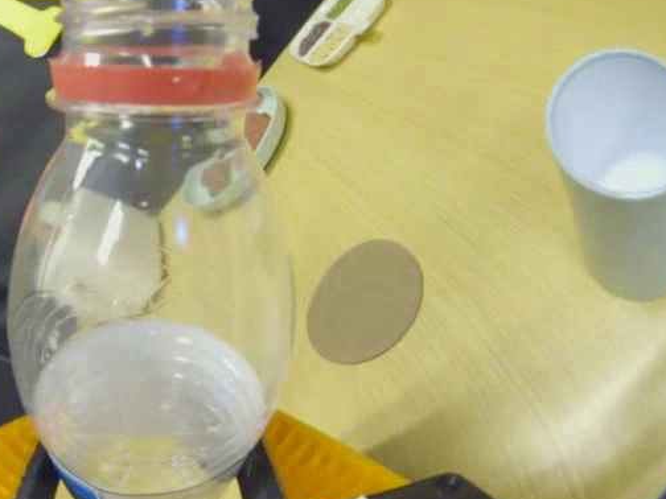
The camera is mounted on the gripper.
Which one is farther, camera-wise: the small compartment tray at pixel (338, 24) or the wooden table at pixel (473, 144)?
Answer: the small compartment tray
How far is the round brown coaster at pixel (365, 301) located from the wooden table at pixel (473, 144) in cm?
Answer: 15 cm
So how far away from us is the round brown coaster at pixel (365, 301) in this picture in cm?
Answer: 29 cm
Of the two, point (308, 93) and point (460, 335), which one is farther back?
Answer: point (308, 93)
